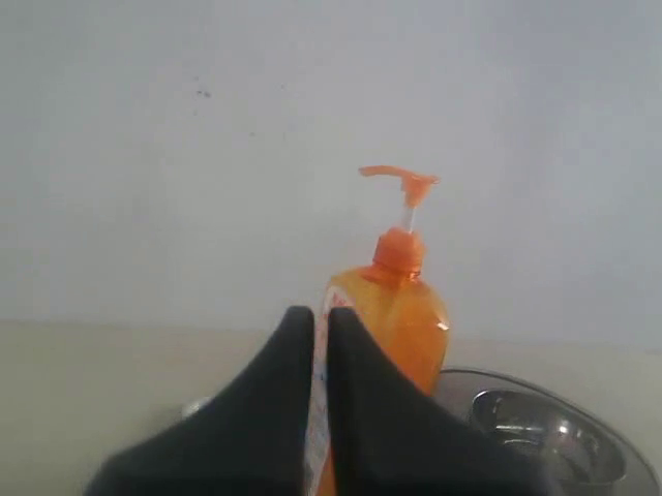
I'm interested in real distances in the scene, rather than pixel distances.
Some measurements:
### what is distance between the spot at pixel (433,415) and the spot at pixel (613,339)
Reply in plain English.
About 97.5 cm, straight-line.

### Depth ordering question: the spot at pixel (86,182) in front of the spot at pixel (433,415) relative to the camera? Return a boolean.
false

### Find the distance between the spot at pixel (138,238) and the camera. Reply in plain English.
Roughly 64.7 cm from the viewpoint.

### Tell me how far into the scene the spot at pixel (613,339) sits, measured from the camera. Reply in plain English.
90.0 cm from the camera.

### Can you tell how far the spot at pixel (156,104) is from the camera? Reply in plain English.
I'd estimate 60.3 cm.

